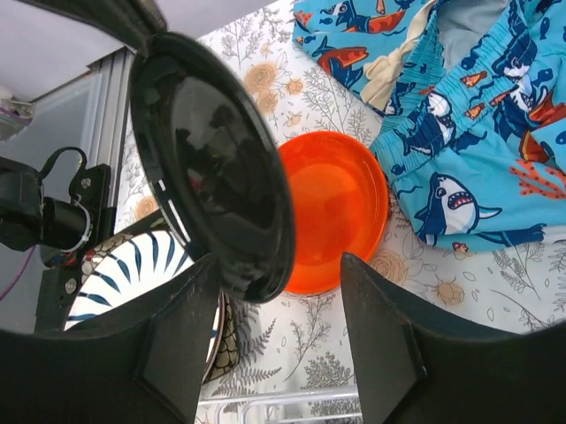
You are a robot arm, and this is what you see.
In the picture, would the orange plate at (334, 176) be moved right or left to get to the black-striped white plate at (146, 261)?
left

To land on the orange plate at (334, 176), should the black-striped white plate at (146, 261) move up or down on screen?
up

